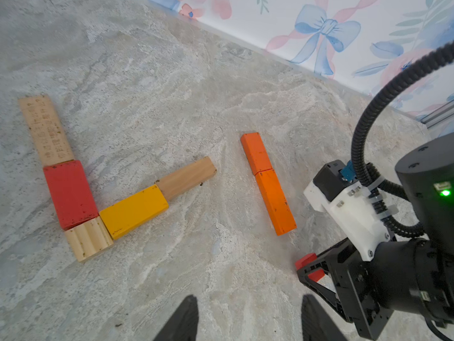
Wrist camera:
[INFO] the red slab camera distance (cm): 20.5
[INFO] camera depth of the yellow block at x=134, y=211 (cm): 22.4
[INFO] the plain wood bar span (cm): 7.5
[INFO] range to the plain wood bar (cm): 21.5
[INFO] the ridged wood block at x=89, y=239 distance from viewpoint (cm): 20.0
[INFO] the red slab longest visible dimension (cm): 6.1
